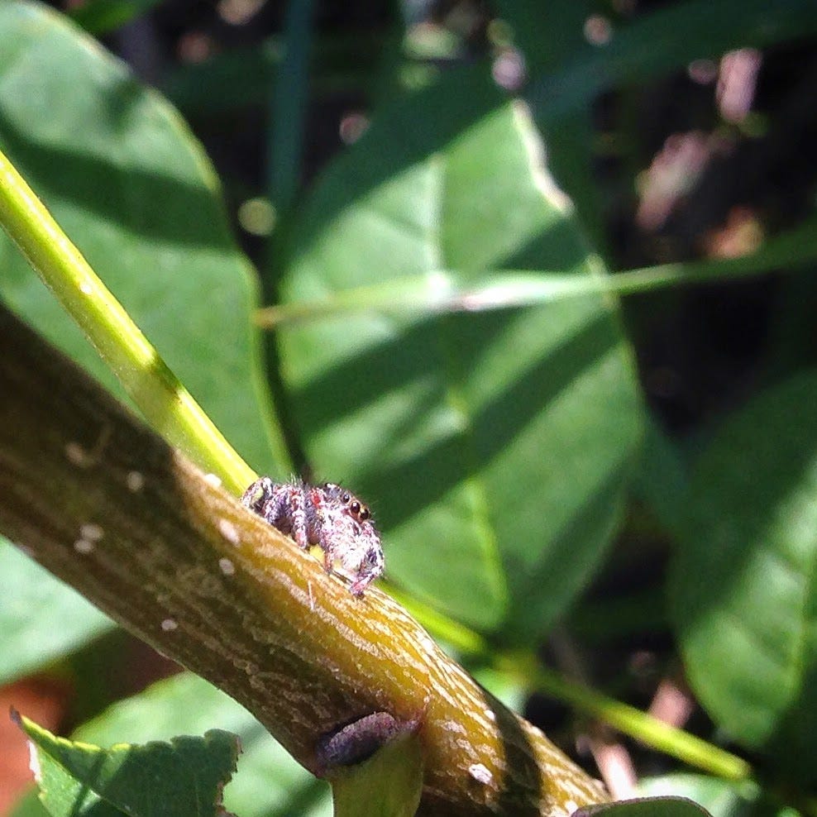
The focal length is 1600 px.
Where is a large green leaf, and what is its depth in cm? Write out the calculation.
Position in the image: (464, 382)
Opposite edges: (406, 101), (522, 630)
Size in pixels = sqrt((522 - 406)^2 + (630 - 101)^2) = 542 px
True size ≈ 4.0 cm
Distance = focal length * true size / size in pixels = 1600 * 4.0 / 542 = 11.8 cm
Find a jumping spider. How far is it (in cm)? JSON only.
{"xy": [322, 524], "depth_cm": 8.1}
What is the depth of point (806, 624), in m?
0.109
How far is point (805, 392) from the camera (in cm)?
11.2
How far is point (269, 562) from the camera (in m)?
0.070
